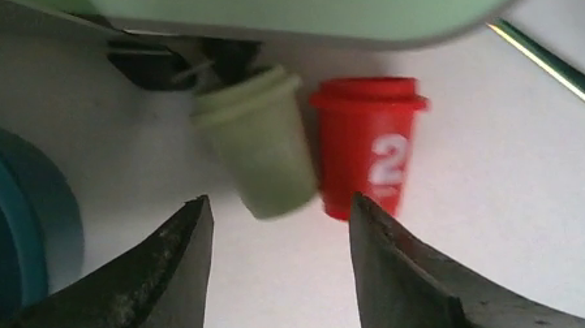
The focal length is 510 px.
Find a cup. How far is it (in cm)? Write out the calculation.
Pixel: (366, 115)
Endpoints: (320, 152), (411, 141)
Size in the image = sqrt((411 - 320)^2 + (152 - 141)^2) = 92 px
Actual size: about 2.6 cm
Depth = focal length * actual size / size in the image = 510 * 2.6 / 92 = 14.4 cm
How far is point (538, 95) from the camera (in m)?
0.170
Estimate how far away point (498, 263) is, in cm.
17.1
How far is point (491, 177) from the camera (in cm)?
17.1
